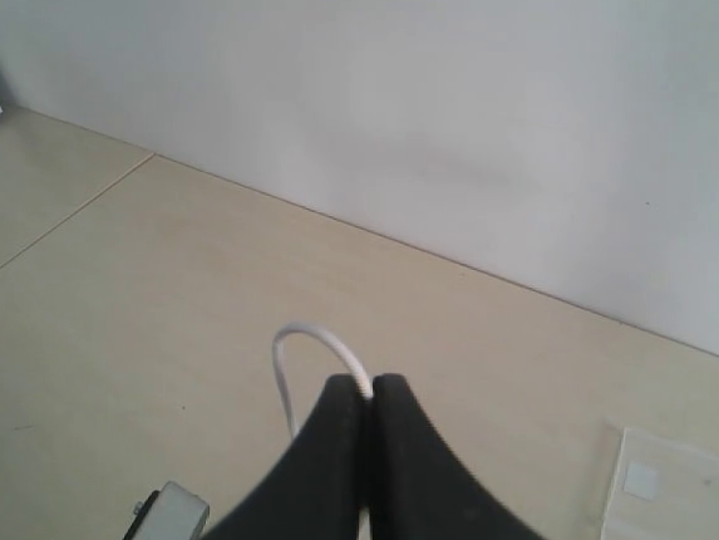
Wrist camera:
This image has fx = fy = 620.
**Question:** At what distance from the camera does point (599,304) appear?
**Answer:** about 683 millimeters

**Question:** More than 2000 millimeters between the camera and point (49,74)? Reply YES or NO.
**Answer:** NO

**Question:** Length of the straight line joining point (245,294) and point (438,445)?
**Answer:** about 721 millimeters

